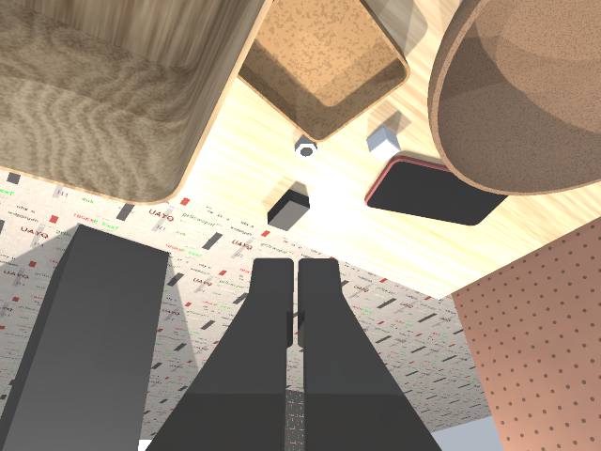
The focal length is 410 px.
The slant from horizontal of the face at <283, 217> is 1°.
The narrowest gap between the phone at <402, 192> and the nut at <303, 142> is 8 cm.
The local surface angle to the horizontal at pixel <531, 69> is 0°.
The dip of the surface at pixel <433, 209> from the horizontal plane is 0°.
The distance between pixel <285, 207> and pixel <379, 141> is 12 cm.
